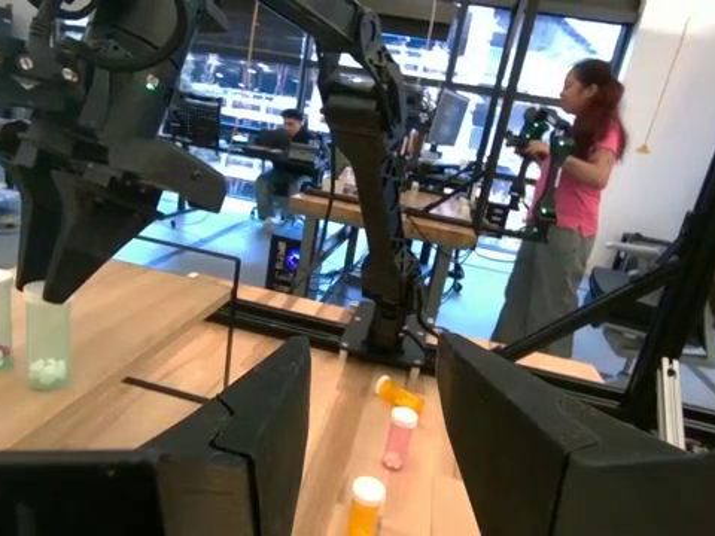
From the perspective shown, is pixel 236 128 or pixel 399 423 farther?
pixel 236 128

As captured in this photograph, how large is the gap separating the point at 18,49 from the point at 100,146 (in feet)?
0.198

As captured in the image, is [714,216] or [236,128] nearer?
[714,216]

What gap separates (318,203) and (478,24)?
8.285ft

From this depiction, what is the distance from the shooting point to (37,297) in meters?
0.265

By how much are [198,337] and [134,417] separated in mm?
209

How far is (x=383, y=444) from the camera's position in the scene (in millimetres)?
541

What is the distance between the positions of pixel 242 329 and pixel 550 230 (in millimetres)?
1709

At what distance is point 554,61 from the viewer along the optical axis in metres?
3.750

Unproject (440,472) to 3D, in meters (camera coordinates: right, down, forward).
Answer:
(0.087, 0.217, 0.513)

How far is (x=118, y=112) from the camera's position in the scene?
0.871 ft

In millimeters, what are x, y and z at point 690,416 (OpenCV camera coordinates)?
(477, 213, 714)

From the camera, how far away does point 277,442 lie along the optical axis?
0.231 feet

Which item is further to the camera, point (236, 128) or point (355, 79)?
point (236, 128)

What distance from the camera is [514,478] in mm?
72

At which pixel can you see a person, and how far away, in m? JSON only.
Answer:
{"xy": [569, 179], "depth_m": 2.076}

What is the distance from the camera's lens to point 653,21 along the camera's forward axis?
358.3 cm

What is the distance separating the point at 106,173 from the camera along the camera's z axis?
0.805ft
